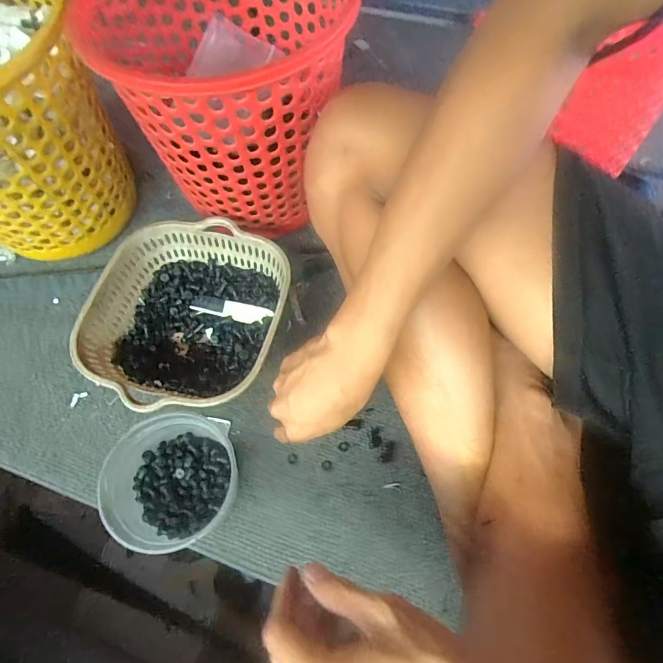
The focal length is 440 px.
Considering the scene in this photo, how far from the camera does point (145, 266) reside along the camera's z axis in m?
0.51

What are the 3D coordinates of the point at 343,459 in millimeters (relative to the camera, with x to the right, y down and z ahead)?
(12, 129, 448)

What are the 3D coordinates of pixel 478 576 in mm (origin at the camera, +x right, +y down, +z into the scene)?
(104, 174, 313)

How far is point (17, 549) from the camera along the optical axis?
1211 mm

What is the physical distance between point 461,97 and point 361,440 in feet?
1.05

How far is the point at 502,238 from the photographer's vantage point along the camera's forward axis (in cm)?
35.0

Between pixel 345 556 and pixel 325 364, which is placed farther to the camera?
pixel 345 556

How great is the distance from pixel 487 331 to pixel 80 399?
428 millimetres

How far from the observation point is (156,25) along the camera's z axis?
473 mm

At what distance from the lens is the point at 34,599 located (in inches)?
46.42

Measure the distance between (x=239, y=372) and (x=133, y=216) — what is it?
0.936ft

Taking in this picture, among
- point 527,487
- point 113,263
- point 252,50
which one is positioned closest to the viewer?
point 527,487

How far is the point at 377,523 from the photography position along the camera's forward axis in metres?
0.42

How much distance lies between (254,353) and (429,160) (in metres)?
0.27

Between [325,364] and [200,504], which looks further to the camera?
[200,504]

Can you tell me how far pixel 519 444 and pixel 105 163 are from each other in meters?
0.53

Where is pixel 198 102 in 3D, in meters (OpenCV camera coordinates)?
(-0.107, -0.185, 0.355)

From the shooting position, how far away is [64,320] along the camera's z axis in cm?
53.8

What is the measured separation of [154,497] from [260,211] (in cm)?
31.6

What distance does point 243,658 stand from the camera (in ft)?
4.27

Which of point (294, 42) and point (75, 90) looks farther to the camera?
point (294, 42)

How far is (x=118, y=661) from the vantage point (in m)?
1.19

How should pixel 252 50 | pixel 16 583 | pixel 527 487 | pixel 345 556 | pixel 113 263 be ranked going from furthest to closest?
1. pixel 16 583
2. pixel 252 50
3. pixel 113 263
4. pixel 345 556
5. pixel 527 487
